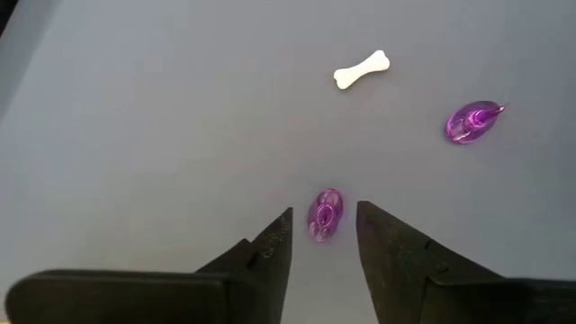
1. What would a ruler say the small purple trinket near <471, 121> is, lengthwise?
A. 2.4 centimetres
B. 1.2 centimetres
A
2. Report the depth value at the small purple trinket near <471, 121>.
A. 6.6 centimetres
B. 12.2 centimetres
B
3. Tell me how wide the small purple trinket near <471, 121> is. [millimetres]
14 millimetres
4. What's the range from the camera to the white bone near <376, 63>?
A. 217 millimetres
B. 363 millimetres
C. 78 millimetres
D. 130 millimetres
D
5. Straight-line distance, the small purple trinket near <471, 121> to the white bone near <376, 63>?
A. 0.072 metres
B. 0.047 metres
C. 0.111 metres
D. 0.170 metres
B
